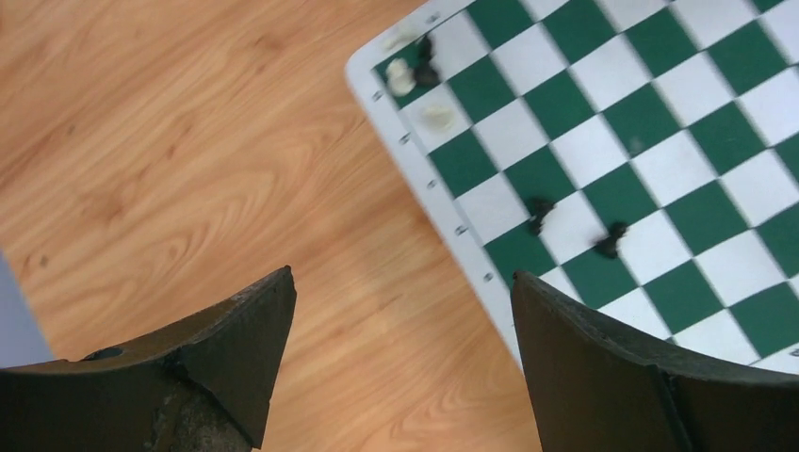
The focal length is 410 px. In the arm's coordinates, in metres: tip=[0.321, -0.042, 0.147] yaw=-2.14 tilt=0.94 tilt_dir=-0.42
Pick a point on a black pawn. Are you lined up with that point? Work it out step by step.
Black pawn: at (606, 247)
Where the gripper would land, going straight down: (441, 261)
Offset right in the picture: about 0.106 m
Offset up in the picture: about 0.012 m
Picture right, in the arm's axes = (cos(yaw), sin(yaw)) = (cos(-2.14), sin(-2.14)) = (-0.539, -0.842)
Picture up, in the arm's axes = (-sin(yaw), cos(yaw)) = (0.842, -0.539)
Move = offset right * picture right + offset up * picture up = 0.106 * (-0.539, -0.842) + 0.012 * (0.842, -0.539) = (-0.047, -0.096) m
Target = tip + move = (0.321, -0.042) + (-0.047, -0.096) = (0.274, -0.138) m
Length of the move = sqrt((-0.047)^2 + (-0.096)^2) = 0.107 m
Lined up (within 0.02 m)? 0.107 >= 0.02, so no
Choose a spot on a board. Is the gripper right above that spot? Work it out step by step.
Board: at (623, 99)
Where the gripper would land, going straight down: (441, 261)
Offset right in the picture: about 0.118 m
Offset up in the picture: about 0.109 m
Picture right, in the arm's axes = (cos(yaw), sin(yaw)) = (cos(-2.14), sin(-2.14)) = (-0.539, -0.842)
Picture up, in the arm's axes = (-sin(yaw), cos(yaw)) = (0.842, -0.539)
Move = offset right * picture right + offset up * picture up = 0.118 * (-0.539, -0.842) + 0.109 * (0.842, -0.539) = (0.028, -0.158) m
Target = tip + move = (0.321, -0.042) + (0.028, -0.158) = (0.349, -0.200) m
Length of the move = sqrt(0.028^2 + (-0.158)^2) = 0.160 m
Lined up (within 0.02 m)? 0.160 >= 0.02, so no
